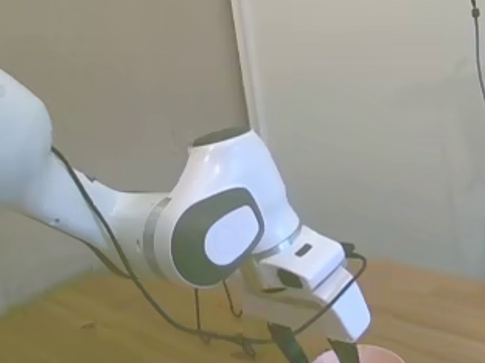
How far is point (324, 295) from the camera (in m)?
0.63
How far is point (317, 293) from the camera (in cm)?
63.5
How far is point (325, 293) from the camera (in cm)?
63.3
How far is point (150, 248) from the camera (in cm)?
59.1
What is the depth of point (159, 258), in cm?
58.3
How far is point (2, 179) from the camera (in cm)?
45.7
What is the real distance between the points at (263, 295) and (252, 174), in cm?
18.2
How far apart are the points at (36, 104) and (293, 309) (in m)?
0.37
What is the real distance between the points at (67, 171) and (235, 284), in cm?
26.7
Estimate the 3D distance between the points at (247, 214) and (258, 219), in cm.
1.5
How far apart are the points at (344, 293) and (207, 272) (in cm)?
15.4
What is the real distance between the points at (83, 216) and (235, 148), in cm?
16.9
